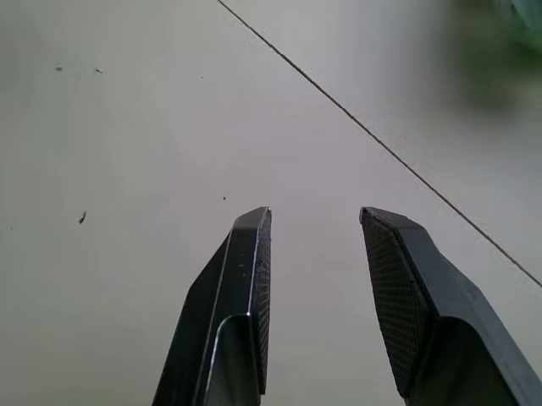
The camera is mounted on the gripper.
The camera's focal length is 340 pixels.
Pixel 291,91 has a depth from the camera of 211 millimetres.
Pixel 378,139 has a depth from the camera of 202 millimetres.
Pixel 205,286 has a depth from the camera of 65 millimetres.
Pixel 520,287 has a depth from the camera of 167 millimetres.
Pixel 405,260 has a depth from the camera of 67 millimetres.
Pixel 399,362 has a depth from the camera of 70 millimetres.
